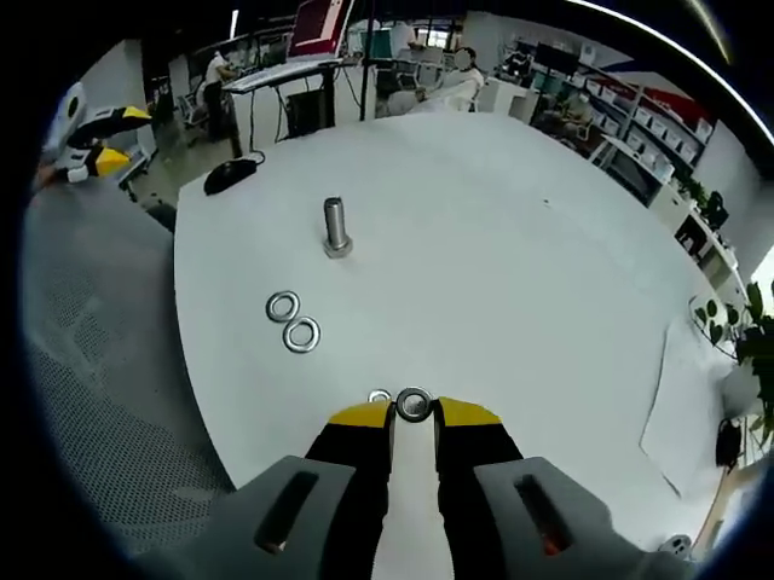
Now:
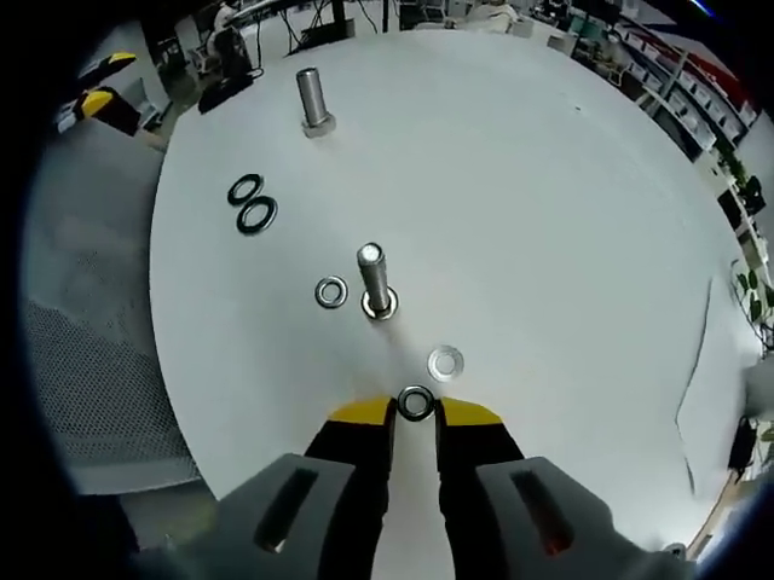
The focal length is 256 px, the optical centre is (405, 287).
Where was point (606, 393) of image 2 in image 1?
[574, 439]
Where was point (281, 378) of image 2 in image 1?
hidden
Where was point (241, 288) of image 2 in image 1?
[300, 398]
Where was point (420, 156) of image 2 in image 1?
[426, 282]
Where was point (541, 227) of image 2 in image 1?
[518, 333]
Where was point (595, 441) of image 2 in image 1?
[571, 472]
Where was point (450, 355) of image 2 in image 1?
hidden
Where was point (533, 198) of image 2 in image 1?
[512, 310]
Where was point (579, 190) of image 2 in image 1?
[547, 291]
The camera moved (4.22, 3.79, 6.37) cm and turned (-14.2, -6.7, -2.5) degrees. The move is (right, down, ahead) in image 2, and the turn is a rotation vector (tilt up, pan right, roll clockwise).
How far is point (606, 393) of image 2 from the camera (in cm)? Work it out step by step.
Same point in image 1: (574, 439)
Lens distortion: too large to triangulate
Estimated depth ≈ 12.1 cm
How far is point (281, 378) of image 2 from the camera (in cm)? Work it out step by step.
Same point in image 1: hidden, so can't triangulate
Estimated depth ≈ 12.4 cm
